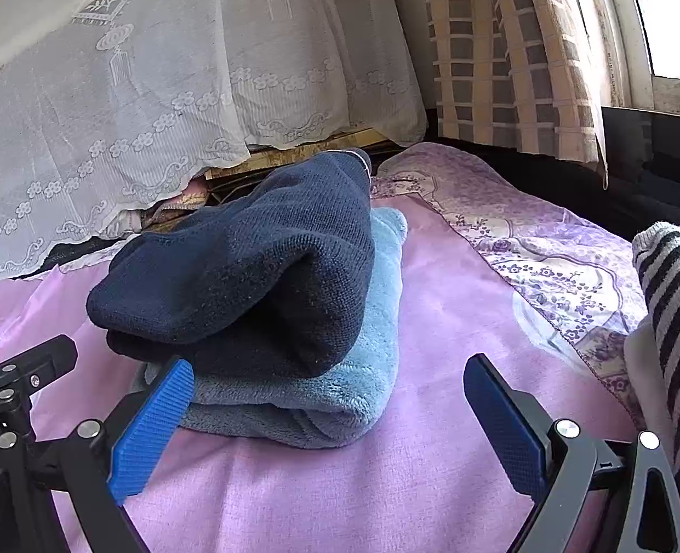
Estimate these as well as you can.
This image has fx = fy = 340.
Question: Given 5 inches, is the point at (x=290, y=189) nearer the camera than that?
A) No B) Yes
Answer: A

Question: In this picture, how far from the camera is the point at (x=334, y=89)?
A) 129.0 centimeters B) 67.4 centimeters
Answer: B

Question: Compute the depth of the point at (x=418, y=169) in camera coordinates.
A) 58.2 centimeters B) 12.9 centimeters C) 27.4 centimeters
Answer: A

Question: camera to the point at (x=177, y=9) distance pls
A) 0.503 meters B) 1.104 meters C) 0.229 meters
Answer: A

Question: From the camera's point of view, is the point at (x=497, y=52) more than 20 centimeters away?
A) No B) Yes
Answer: B

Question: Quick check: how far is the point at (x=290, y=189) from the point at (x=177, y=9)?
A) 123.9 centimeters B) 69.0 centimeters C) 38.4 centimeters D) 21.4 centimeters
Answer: B

